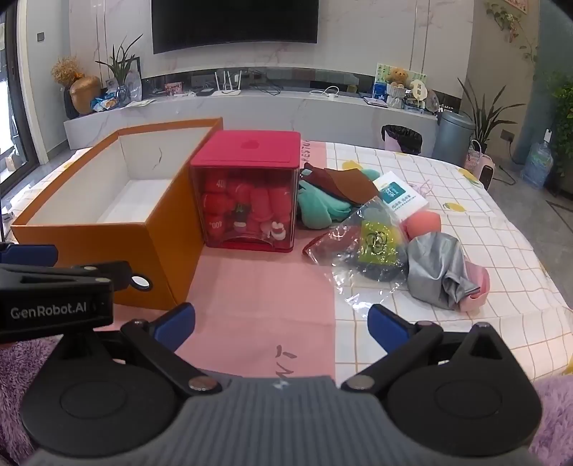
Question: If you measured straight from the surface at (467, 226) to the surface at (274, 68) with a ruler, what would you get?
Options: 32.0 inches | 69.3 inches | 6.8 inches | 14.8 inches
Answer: 69.3 inches

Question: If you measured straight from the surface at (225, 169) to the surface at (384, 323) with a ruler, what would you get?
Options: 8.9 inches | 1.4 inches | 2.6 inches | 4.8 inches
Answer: 8.9 inches

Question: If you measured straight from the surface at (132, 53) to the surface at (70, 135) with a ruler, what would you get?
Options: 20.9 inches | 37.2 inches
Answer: 37.2 inches

